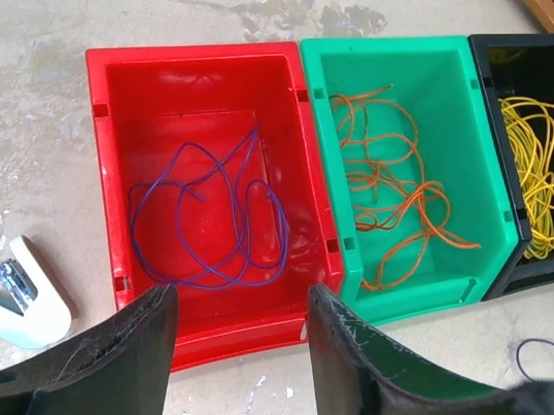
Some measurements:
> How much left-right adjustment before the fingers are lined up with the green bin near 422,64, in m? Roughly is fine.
Right: 0.12 m
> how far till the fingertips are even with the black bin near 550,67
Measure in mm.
Approx. 242 mm
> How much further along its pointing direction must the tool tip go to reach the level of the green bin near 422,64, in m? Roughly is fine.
Approx. 0.20 m
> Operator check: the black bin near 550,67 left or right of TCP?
Right
